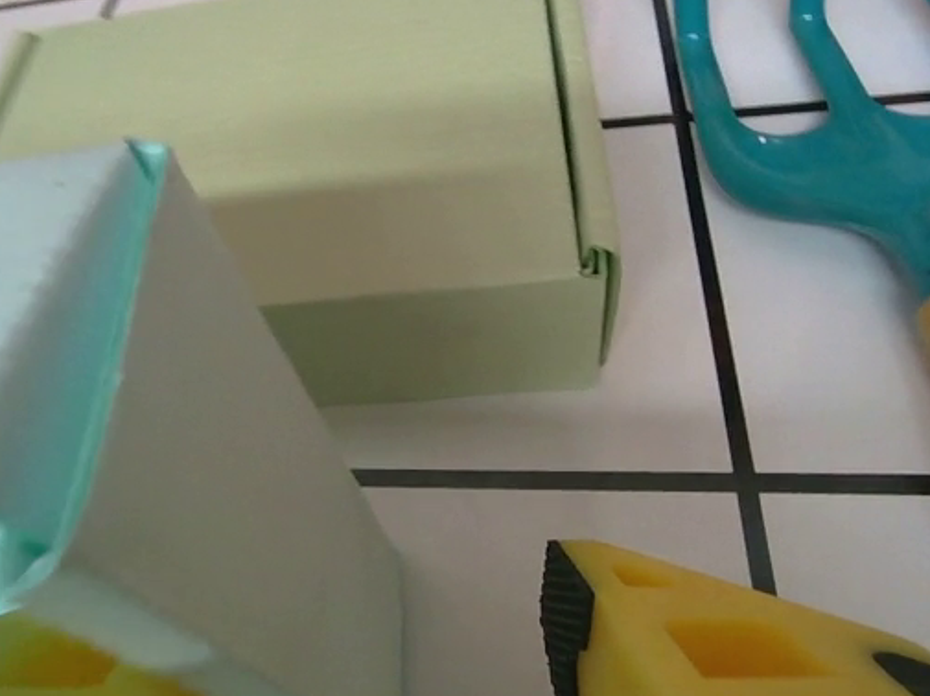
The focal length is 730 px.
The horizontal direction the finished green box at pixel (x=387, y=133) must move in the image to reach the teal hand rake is right.
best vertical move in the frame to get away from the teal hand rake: down
